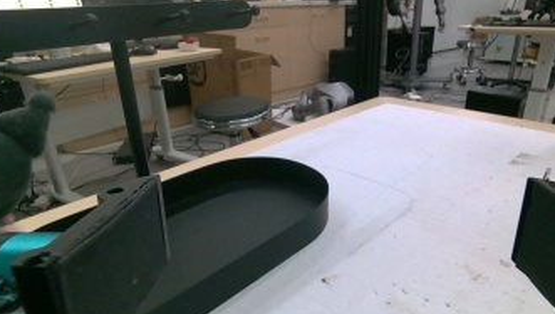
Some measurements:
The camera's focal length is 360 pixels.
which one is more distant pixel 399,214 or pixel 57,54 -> Pixel 57,54
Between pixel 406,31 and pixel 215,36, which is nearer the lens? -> Pixel 215,36
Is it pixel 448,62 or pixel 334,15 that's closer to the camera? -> Pixel 334,15
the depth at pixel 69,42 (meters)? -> 0.26 metres
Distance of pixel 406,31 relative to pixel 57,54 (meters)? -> 3.14 metres
